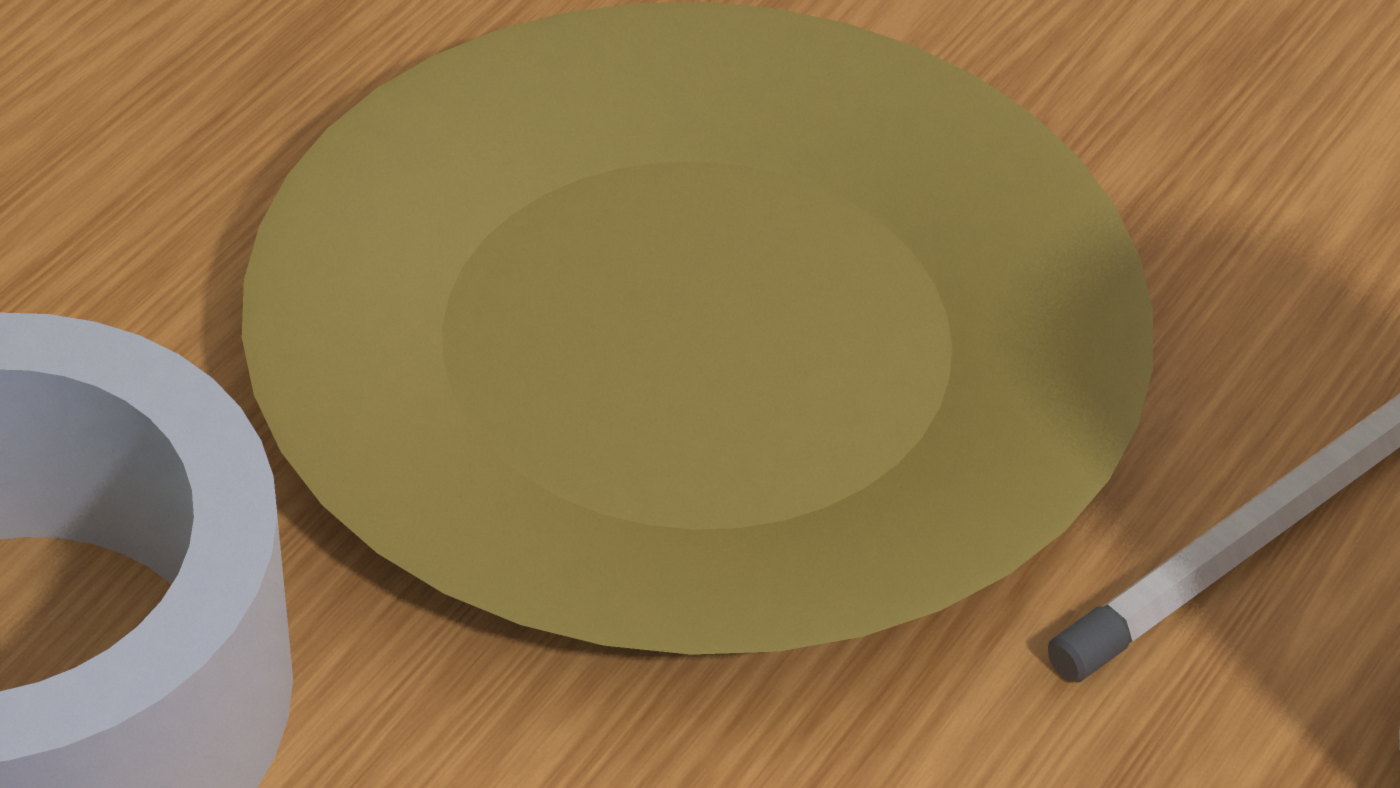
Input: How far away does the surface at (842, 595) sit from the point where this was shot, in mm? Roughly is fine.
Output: 600
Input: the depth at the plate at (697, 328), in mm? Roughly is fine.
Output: 660
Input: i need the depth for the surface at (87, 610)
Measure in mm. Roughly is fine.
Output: 608
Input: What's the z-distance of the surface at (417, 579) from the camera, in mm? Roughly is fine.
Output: 617
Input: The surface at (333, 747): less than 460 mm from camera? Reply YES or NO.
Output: NO
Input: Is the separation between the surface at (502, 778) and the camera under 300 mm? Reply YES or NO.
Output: NO
